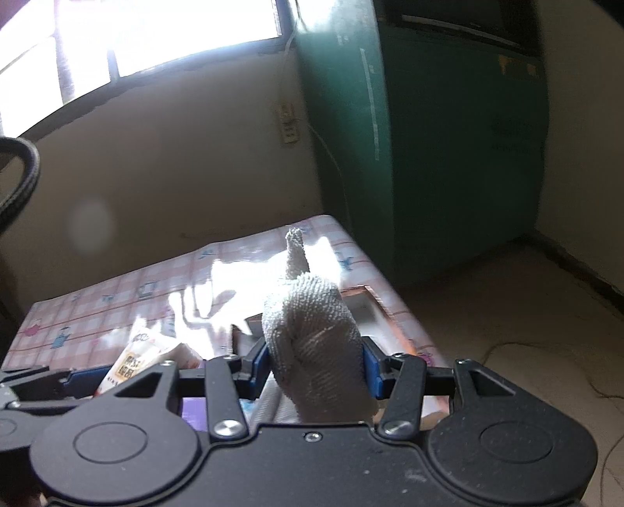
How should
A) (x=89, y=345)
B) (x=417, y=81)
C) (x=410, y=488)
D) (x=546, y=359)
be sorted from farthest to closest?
(x=546, y=359), (x=417, y=81), (x=89, y=345), (x=410, y=488)

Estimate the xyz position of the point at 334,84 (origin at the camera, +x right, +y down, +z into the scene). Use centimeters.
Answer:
(5.4, -53.2, 69.1)

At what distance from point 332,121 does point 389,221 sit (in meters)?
0.37

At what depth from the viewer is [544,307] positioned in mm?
765

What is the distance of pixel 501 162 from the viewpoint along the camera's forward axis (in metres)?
0.70

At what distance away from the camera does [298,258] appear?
0.518 feet

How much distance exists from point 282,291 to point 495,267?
3.599 feet

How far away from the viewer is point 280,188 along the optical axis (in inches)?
43.75

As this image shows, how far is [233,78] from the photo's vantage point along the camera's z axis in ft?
2.71

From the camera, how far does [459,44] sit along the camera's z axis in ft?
1.53

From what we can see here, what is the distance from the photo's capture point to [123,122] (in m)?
0.75

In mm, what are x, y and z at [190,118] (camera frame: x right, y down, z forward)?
(-436, -545, 844)

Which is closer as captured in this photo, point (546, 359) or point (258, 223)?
point (546, 359)

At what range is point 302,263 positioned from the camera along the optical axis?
0.514 ft

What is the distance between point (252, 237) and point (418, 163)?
16.36 inches

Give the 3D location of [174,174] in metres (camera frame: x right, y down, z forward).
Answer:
(-0.511, -0.360, 0.925)

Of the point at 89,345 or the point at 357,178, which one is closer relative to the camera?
the point at 89,345

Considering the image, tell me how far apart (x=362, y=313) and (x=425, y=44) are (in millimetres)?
595

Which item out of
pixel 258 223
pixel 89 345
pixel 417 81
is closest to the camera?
pixel 89 345

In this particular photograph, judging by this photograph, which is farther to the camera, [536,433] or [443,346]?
[443,346]

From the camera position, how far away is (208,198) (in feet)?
3.35

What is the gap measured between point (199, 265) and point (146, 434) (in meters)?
0.50

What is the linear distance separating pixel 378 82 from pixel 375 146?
0.524 ft
